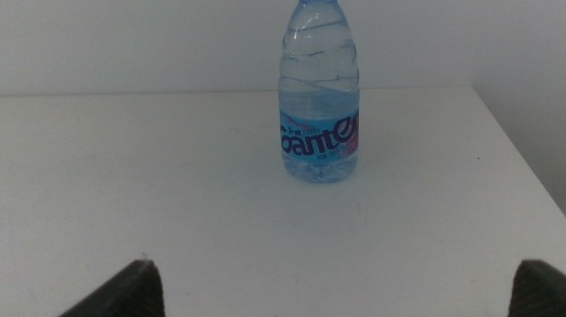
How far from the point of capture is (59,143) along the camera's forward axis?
53.5cm

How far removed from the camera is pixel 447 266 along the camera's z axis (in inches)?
14.74

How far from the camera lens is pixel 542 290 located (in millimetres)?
100

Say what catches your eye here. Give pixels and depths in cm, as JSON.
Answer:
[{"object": "bottle", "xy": [321, 75], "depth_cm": 41.6}]

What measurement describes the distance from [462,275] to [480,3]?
331mm

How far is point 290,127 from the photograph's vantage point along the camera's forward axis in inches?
17.41

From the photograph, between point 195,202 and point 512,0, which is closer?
point 195,202

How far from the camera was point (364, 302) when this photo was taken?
0.349 metres

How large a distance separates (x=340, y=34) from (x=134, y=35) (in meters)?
0.282

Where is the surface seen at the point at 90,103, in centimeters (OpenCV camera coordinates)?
(-20.3, -5.9, 61.2)

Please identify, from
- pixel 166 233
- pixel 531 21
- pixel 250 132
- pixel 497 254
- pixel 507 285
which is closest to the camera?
pixel 507 285

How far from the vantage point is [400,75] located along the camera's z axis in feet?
2.052

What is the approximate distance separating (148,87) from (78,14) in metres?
0.102

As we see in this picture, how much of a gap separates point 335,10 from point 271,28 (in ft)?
0.650

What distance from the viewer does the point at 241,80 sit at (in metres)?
0.634

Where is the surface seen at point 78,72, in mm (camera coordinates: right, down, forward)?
(-224, -95, 633)

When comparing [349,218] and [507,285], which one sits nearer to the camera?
[507,285]

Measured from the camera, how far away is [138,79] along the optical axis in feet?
2.088
